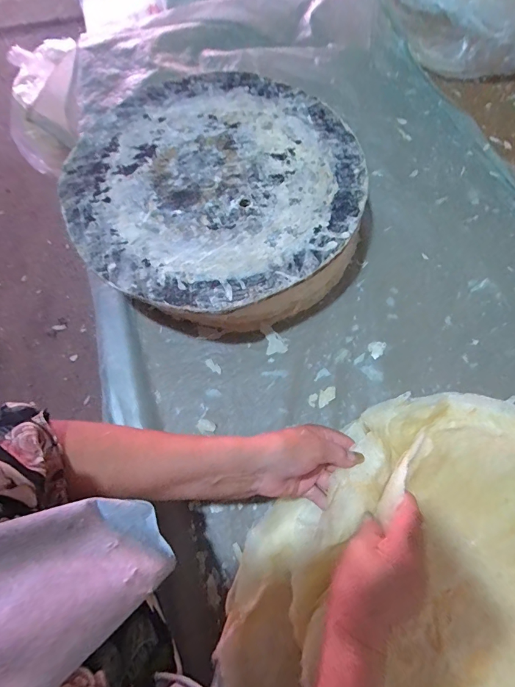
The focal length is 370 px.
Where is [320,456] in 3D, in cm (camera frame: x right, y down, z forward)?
(6.2, 11.1, 35.8)

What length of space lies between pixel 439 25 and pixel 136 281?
73.0 centimetres

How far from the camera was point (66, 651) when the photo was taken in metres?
0.18

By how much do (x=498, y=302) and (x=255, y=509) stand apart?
1.452ft

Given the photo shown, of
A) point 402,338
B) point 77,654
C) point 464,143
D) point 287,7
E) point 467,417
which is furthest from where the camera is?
point 287,7

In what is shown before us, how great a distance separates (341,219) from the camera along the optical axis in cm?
46.6

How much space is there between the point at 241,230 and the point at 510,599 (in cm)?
49.5

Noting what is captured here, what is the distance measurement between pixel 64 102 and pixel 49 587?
102.6 centimetres

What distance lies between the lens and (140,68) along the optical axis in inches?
28.78

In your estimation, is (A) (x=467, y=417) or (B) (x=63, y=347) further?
(B) (x=63, y=347)

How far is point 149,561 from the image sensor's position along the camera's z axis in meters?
0.29

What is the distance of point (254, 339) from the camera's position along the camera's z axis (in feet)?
1.69

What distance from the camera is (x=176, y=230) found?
1.530 feet

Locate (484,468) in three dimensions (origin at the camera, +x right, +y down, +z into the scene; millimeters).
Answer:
(256, 141, 412)

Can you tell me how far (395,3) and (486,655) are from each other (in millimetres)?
1006

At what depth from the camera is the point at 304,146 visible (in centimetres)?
51.5

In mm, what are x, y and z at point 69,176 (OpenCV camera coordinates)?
(-263, -235, 512)

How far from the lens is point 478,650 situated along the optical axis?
1.153ft

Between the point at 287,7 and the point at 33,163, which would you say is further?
the point at 33,163

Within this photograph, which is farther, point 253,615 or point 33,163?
point 33,163

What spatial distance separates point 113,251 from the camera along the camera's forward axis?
459 millimetres

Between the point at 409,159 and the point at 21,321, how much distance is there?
4.823 ft

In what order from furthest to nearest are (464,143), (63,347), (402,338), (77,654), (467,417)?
(63,347) > (464,143) > (402,338) > (467,417) > (77,654)
